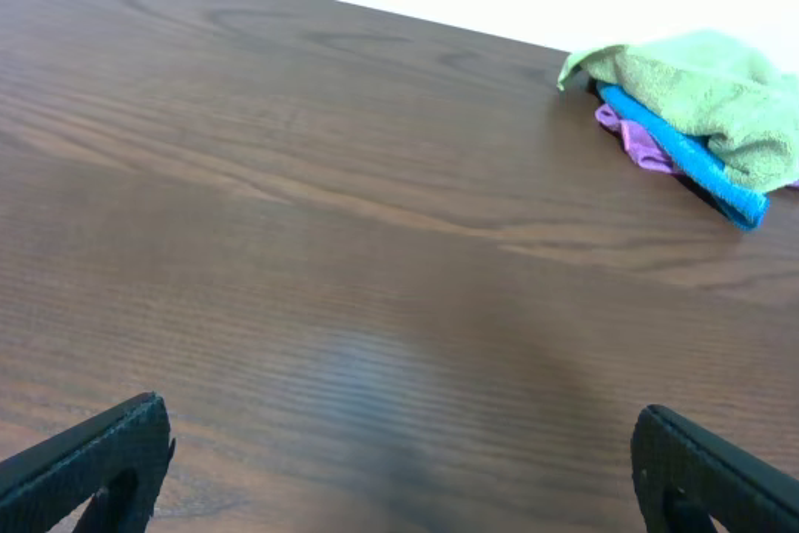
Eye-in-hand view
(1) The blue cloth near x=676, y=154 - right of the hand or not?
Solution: Yes.
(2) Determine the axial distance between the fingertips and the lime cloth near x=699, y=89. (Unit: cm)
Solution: 34.5
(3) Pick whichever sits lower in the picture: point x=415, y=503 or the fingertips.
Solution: Point x=415, y=503.
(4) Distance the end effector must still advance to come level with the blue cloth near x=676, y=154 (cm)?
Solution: 32.6
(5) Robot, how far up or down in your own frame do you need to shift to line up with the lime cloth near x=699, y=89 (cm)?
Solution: up: 4.0
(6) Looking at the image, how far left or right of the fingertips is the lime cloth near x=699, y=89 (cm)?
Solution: right: 24.5
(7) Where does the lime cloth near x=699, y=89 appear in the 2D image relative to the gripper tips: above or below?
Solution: Above.
